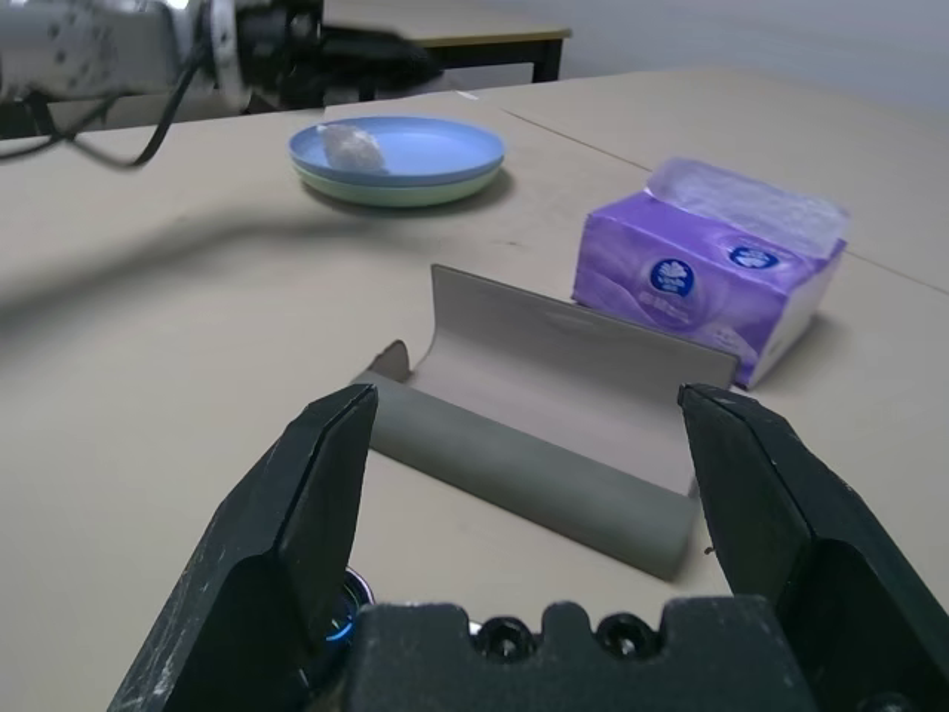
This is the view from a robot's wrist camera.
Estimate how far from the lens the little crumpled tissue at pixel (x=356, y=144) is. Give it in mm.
468
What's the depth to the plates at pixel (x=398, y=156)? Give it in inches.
22.0
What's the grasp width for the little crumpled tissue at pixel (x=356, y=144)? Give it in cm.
4.5
